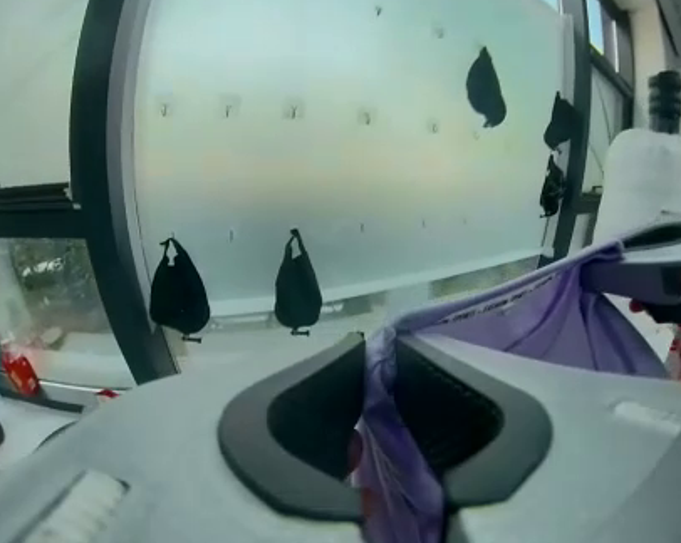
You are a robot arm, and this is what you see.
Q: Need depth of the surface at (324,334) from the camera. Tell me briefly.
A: I'd say 34.3 in.
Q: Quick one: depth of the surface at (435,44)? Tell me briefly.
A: The surface at (435,44) sits about 19.9 in away.
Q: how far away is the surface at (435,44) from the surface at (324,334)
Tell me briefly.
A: 38.9 in
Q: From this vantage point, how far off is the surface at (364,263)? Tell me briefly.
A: It's about 30.1 in away.
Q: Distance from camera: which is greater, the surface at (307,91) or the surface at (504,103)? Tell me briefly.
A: Looks like the surface at (504,103).
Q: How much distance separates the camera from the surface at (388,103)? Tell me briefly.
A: Approximately 22.2 in.
